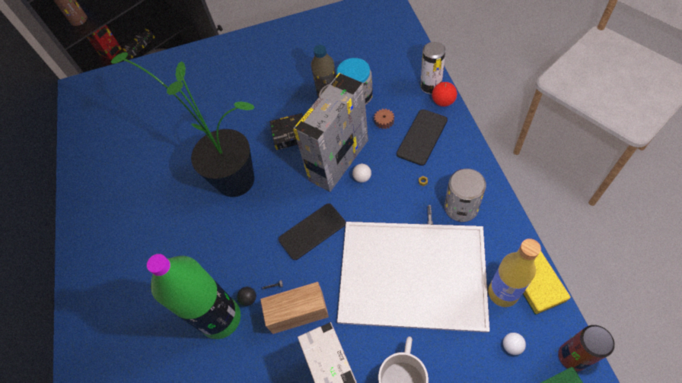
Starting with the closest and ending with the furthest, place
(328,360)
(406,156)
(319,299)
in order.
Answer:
(328,360), (319,299), (406,156)

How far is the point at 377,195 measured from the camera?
1123 mm

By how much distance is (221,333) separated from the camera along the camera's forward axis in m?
0.966

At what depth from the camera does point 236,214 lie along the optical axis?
44.66 inches

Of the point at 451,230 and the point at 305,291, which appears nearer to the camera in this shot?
the point at 305,291

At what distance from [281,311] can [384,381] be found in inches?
9.27

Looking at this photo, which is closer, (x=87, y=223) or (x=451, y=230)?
(x=451, y=230)

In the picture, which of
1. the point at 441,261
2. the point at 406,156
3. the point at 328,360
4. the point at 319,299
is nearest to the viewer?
the point at 328,360

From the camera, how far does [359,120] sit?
1097 millimetres

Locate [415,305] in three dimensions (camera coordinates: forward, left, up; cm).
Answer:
(98.6, -15.1, -22.9)

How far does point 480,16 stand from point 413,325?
2187mm

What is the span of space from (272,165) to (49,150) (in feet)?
1.895

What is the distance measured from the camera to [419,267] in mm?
1025

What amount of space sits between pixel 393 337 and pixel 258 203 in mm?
434

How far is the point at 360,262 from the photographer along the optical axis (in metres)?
1.043

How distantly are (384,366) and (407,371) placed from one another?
2.57 inches

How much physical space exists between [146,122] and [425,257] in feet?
2.661

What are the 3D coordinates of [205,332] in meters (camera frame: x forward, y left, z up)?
(0.946, 0.263, -0.273)

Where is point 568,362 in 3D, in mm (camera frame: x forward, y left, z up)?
(876, -408, -307)

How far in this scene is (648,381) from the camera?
5.601ft

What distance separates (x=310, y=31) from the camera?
4.630 ft

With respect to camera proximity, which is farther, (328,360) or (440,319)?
(440,319)

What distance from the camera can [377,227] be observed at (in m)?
1.080
